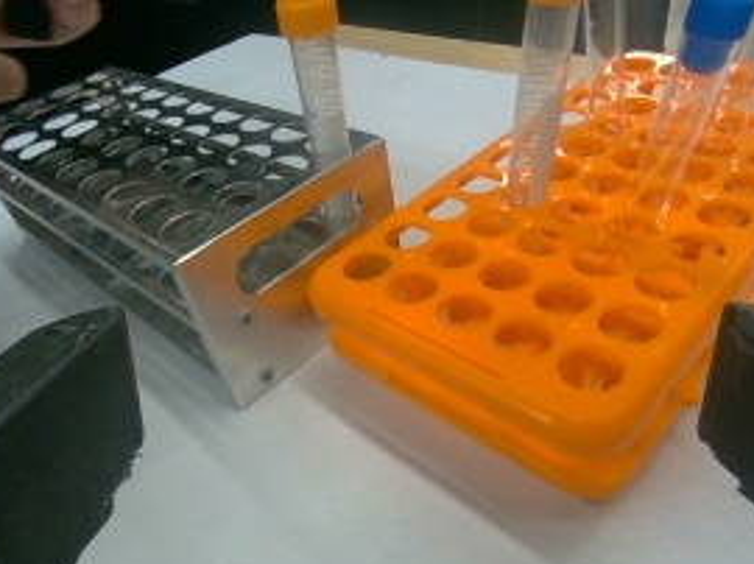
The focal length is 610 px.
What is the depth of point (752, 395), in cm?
7.5
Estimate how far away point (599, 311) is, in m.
0.185
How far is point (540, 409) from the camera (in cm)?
16.4
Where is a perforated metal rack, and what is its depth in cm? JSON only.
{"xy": [152, 174], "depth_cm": 25.0}
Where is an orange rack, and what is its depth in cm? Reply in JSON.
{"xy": [531, 314], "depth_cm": 18.8}
